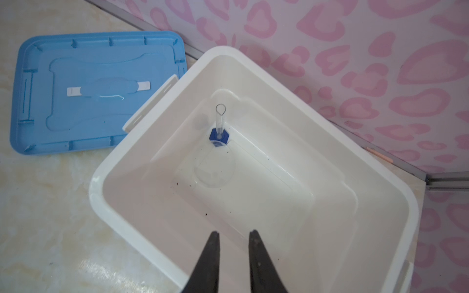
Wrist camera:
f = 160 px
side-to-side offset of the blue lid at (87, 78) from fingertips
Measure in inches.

left: 12.3 in

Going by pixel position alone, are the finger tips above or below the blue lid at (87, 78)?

below

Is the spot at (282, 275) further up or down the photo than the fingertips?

down

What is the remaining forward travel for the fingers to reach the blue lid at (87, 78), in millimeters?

roughly 320 mm

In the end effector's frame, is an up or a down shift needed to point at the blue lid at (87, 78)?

up

